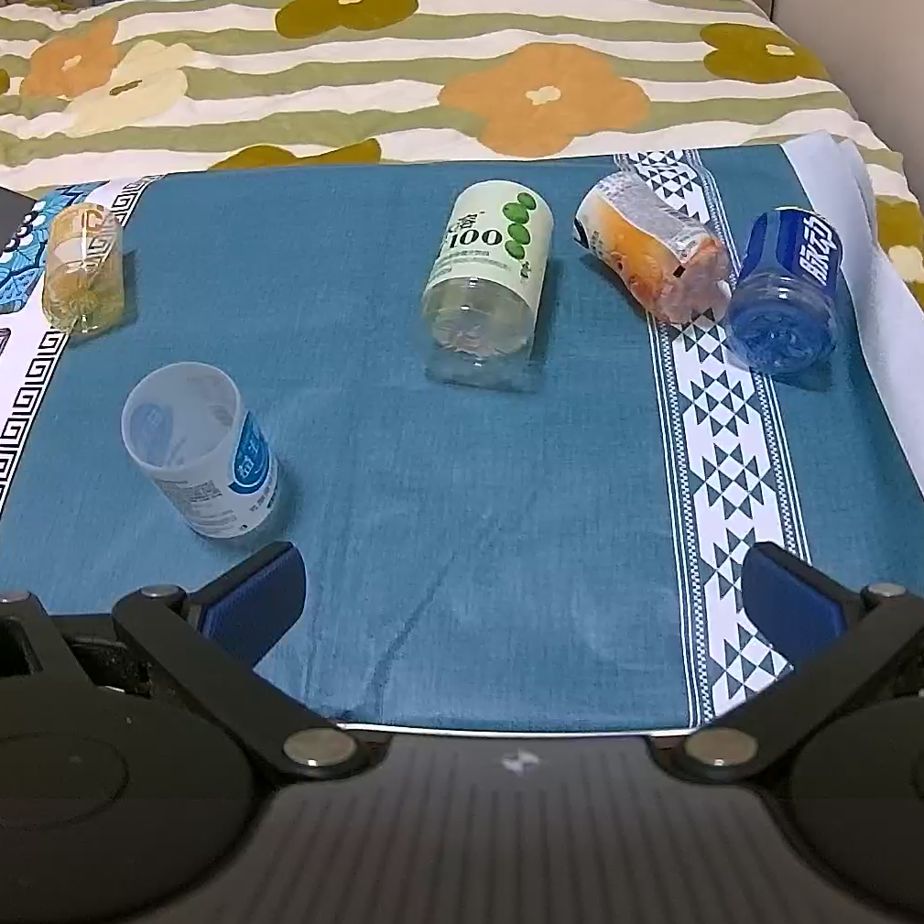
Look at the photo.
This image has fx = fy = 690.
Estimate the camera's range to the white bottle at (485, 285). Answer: Approximately 34.2 centimeters.
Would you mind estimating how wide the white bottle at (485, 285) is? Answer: Approximately 5.8 centimeters.
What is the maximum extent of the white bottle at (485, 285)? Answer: Approximately 11.8 centimeters.
